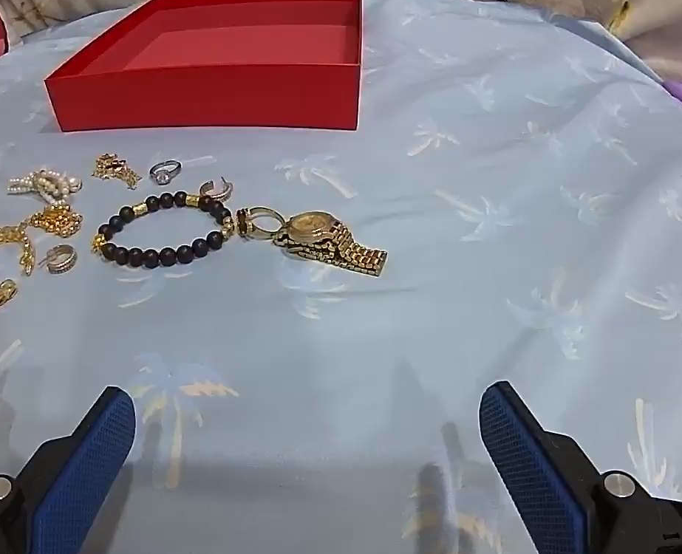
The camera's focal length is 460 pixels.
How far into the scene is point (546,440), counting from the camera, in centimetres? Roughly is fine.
Somewhere near 9 centimetres.

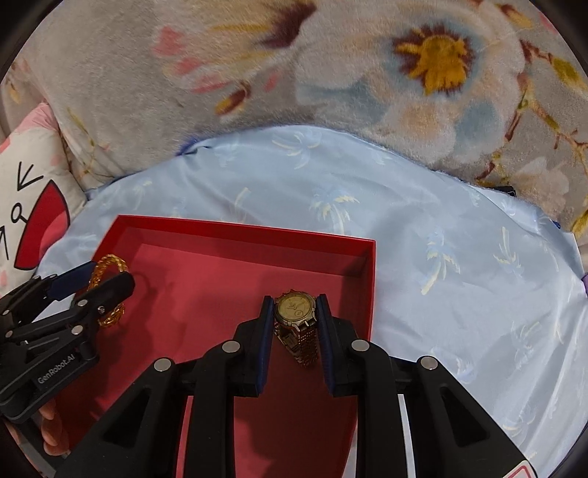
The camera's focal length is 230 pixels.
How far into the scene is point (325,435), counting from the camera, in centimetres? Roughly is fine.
Somewhere near 11 centimetres.

